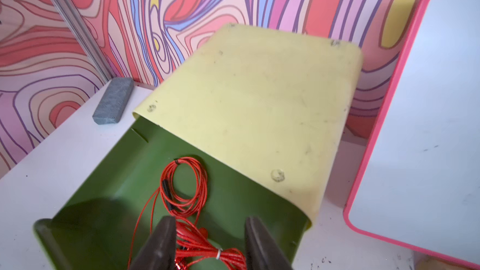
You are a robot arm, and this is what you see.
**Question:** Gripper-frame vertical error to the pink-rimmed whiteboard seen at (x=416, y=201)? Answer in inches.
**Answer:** Down: 3.3 in.

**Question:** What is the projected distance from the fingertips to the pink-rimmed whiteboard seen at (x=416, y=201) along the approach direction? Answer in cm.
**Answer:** 9.2 cm.

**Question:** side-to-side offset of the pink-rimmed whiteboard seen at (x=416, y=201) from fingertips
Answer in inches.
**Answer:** Right: 9.3 in.

